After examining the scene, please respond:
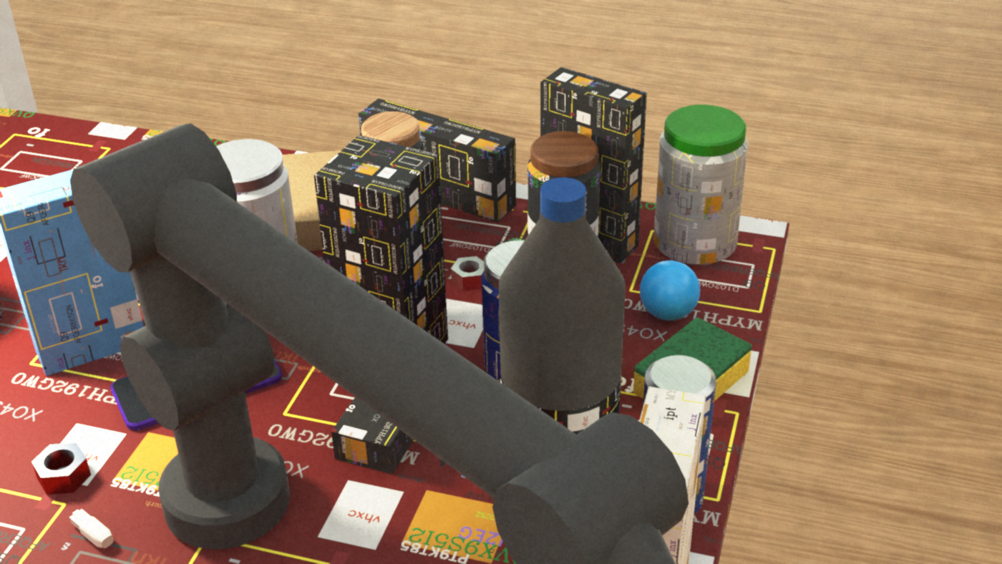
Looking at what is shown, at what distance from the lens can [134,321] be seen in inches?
47.56

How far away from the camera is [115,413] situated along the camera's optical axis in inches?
45.34

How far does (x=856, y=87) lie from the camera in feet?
11.259

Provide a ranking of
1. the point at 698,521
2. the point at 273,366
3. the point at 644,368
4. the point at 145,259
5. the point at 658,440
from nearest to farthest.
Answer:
the point at 658,440, the point at 145,259, the point at 273,366, the point at 698,521, the point at 644,368

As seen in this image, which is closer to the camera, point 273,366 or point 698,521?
point 273,366

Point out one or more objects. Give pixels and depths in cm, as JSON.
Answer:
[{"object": "ball", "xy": [670, 290], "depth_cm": 120.5}, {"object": "box", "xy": [387, 227], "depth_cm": 107.5}]

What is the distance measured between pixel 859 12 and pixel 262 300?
3.298 m

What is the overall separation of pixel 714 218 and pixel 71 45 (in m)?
2.889

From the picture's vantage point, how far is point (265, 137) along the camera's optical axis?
328.0cm

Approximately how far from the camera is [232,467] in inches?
39.45

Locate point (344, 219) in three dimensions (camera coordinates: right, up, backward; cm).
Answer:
(-13.1, 5.2, -109.3)

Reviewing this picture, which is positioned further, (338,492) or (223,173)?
(338,492)

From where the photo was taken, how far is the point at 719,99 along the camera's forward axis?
3392 millimetres

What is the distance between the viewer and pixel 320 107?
339.5cm

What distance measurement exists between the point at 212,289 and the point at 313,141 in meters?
2.451

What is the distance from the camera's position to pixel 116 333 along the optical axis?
120.6cm

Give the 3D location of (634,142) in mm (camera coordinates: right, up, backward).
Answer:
(128, 134, -1247)

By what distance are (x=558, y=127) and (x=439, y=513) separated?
0.416 meters
